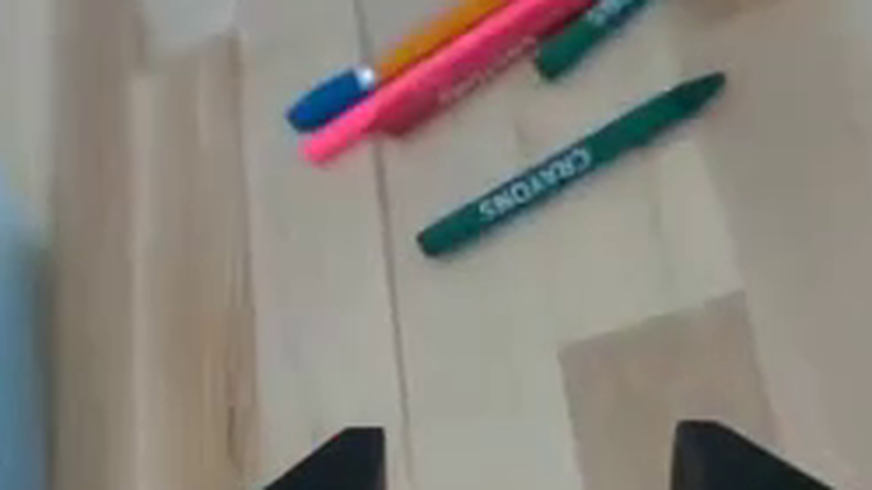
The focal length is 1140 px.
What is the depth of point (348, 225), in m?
0.326
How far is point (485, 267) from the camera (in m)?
0.299
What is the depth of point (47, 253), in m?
0.381
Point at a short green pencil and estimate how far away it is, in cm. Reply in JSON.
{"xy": [684, 99], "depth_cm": 28.5}
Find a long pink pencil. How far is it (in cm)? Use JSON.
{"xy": [488, 47], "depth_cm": 32.0}
